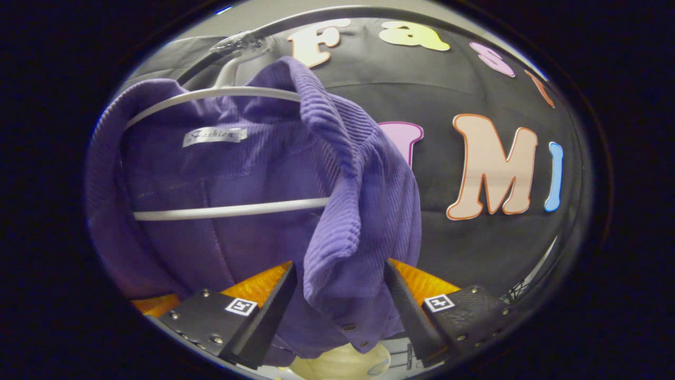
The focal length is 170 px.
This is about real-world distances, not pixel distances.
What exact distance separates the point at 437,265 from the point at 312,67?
81.6cm

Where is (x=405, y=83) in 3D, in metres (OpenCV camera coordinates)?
(0.175, -0.330, 0.323)

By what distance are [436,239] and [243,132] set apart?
501 mm

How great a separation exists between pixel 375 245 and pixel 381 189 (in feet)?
0.193

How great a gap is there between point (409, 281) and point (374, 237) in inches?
2.24

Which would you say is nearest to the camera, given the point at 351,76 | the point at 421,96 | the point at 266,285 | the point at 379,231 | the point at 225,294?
the point at 225,294

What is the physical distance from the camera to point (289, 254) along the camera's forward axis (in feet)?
0.462

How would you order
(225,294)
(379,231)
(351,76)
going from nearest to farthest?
(225,294) → (379,231) → (351,76)

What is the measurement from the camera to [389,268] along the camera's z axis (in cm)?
12.6

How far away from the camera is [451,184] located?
1.163 ft

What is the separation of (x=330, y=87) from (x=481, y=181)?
0.501 metres

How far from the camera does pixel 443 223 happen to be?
38.9 centimetres

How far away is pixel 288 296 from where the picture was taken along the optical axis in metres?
0.103

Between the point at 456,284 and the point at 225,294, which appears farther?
the point at 456,284

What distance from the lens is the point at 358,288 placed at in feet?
0.479

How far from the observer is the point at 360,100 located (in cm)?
38.0

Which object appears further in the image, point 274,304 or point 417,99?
point 417,99

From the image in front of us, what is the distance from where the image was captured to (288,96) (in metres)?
0.097

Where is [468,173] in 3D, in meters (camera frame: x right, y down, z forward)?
(0.317, -0.057, 0.319)

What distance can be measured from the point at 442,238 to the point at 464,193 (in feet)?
0.522

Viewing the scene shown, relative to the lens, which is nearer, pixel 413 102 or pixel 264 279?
pixel 264 279

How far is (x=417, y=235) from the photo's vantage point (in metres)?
0.182

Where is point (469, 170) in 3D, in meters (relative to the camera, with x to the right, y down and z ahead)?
(0.318, -0.065, 0.315)
